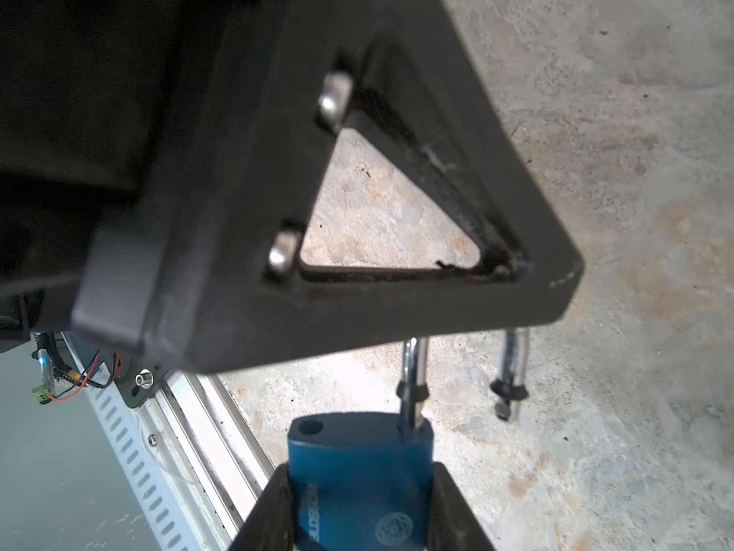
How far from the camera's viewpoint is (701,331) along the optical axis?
0.169m

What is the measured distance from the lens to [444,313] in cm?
6.4

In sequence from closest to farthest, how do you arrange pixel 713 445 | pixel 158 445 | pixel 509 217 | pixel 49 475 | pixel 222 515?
pixel 509 217 < pixel 713 445 < pixel 222 515 < pixel 158 445 < pixel 49 475

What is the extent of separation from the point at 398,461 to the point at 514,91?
0.206 m

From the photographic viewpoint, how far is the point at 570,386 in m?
0.183

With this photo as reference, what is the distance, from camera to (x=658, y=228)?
0.177 meters

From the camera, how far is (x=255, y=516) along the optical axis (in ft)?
0.226

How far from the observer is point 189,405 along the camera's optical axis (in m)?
0.259

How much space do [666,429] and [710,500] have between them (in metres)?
0.035

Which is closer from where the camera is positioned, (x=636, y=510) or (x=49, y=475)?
(x=636, y=510)

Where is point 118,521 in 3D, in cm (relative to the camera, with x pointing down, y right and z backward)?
(21.1, -22.9, -27.4)

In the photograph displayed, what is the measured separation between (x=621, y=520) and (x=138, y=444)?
35.3cm

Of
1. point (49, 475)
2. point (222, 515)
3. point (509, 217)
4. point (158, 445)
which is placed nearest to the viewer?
point (509, 217)

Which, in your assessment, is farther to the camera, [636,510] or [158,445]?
[158,445]

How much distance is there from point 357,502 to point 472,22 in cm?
24.9

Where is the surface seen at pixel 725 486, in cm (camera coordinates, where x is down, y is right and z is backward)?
(9.6, 17.5, -16.1)

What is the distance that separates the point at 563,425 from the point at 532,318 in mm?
151

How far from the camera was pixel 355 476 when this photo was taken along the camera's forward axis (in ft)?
0.251

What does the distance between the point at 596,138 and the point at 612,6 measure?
0.215 feet

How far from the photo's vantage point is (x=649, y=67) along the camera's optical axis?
0.607 feet

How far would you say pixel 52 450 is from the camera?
30.6cm

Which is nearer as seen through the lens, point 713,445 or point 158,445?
point 713,445

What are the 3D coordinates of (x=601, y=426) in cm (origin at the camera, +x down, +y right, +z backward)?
(7.7, 12.7, -17.7)
